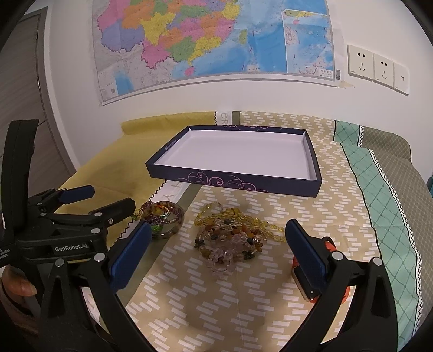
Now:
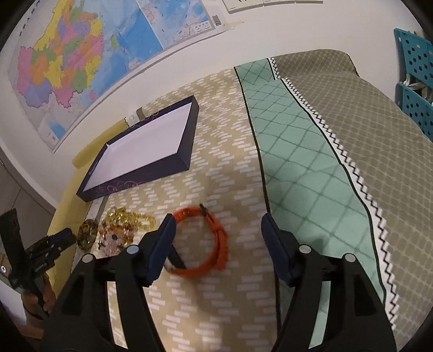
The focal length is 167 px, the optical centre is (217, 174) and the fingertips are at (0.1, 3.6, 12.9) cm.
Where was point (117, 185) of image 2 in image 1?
[229, 181]
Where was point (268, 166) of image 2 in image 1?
[372, 215]
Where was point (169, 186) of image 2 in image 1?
[299, 206]
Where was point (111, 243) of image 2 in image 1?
[239, 244]
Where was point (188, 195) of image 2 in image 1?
[323, 219]
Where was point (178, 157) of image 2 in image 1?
[317, 185]
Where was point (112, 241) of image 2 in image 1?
[241, 242]
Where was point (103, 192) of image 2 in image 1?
[195, 179]
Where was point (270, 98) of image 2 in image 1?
[363, 163]
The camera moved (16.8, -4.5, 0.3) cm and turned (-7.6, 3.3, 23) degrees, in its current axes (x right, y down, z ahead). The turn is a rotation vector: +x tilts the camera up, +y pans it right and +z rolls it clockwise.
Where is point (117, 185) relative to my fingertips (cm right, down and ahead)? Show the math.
In image 1: (229, 181)
Lens distortion: too large to triangulate
Depth ≈ 24.4 cm
Right of the camera ≈ -16.8 cm
Down from the camera ≈ 1.9 cm
Offset = (right, down, depth) - fingertips = (-16.8, 1.9, 24.4) - (0.1, 3.6, 12.9) = (-16.9, -1.7, 11.5) cm
Would closing now pinch that exact spot? no
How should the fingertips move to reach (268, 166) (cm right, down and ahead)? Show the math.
In image 1: (372, 215)
Lens distortion: too large to triangulate
Depth ≈ 17.1 cm
Right of the camera ≈ 5.4 cm
Down from the camera ≈ -0.8 cm
Offset = (right, down, depth) - fingertips = (5.4, -0.8, 17.1) - (0.1, 3.6, 12.9) = (5.3, -4.4, 4.2) cm
Would closing now pinch that exact spot? no
